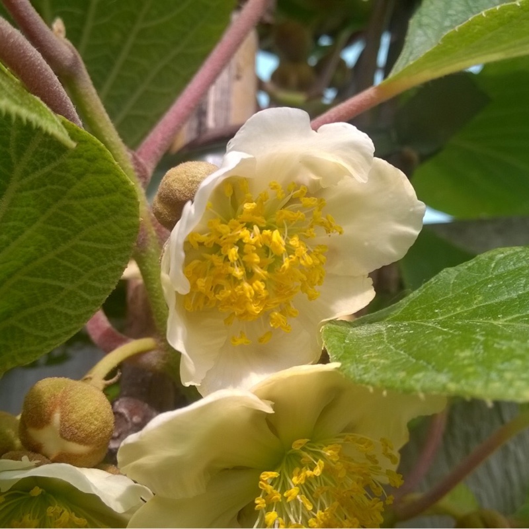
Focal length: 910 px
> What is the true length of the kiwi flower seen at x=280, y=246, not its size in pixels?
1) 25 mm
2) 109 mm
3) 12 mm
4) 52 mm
4
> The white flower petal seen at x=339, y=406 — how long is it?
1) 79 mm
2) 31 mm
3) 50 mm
2
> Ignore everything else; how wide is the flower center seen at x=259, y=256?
25 mm
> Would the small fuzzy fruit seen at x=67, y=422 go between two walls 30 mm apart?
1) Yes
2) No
1
